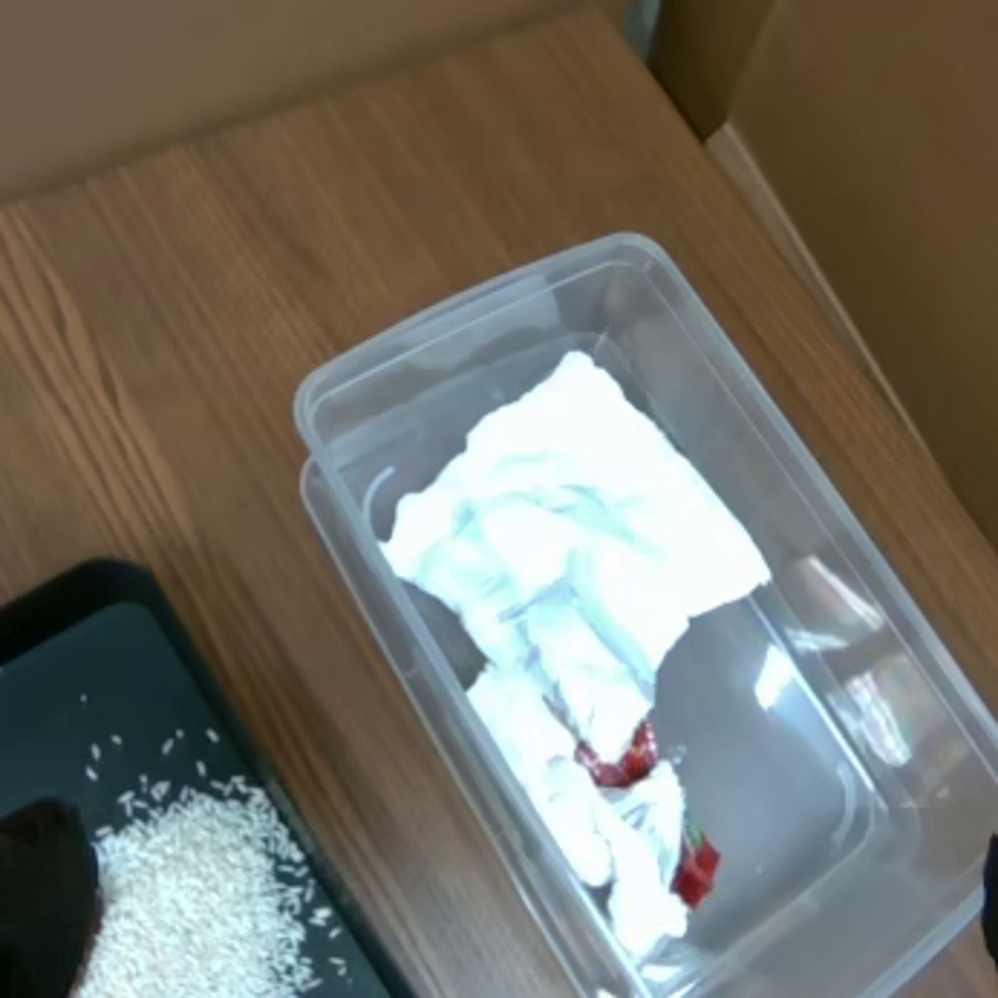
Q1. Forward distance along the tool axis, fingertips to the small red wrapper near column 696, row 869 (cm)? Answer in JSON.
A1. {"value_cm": 23.3}

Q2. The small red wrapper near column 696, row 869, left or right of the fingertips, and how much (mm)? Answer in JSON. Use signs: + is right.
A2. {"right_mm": 66}

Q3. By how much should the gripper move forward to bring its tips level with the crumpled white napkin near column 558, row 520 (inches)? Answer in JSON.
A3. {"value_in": 13.1}

